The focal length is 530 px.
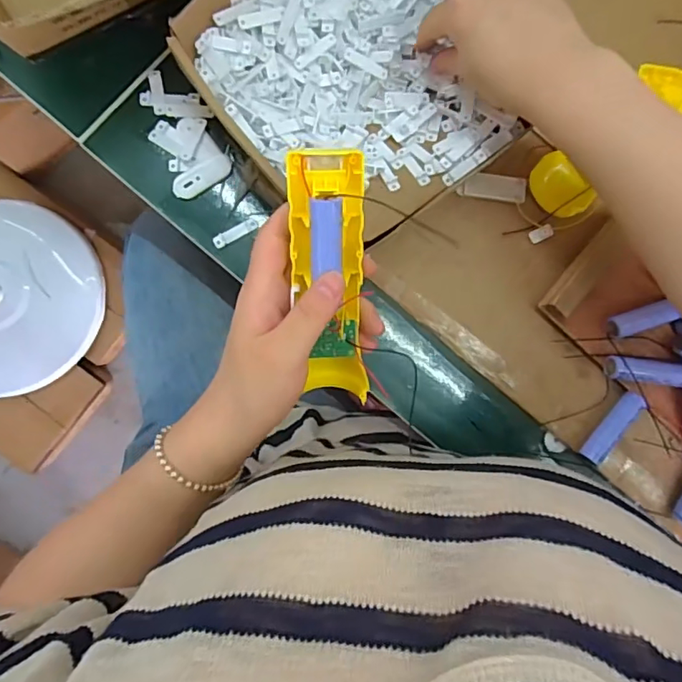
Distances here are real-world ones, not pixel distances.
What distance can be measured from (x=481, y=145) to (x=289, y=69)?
158mm

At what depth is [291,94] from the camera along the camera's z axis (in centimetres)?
39.1

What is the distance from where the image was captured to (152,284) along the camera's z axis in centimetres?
54.5

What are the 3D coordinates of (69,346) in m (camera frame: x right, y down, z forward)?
(-0.511, 0.007, 1.001)

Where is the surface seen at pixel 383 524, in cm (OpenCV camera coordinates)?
(2.0, 8.3, 24.8)

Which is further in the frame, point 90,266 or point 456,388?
point 90,266

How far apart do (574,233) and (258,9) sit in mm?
301

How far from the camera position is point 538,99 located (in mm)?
311

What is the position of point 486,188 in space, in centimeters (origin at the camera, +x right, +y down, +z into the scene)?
(12.0, -12.7, 42.9)

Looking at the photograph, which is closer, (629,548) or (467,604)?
(467,604)

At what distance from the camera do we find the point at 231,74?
0.375m

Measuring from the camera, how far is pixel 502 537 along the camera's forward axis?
238mm

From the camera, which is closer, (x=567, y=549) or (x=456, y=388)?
(x=567, y=549)

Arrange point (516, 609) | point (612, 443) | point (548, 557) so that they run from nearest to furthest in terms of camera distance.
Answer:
point (516, 609)
point (548, 557)
point (612, 443)

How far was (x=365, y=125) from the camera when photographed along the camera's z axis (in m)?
0.414

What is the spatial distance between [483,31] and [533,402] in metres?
0.280

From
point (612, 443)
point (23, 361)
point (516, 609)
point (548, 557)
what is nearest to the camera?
point (516, 609)

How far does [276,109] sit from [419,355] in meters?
0.225

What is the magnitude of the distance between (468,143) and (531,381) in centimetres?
20.0

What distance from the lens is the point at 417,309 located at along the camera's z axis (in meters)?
0.435

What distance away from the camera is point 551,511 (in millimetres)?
251

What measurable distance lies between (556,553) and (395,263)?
257 millimetres

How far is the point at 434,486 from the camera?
269 mm
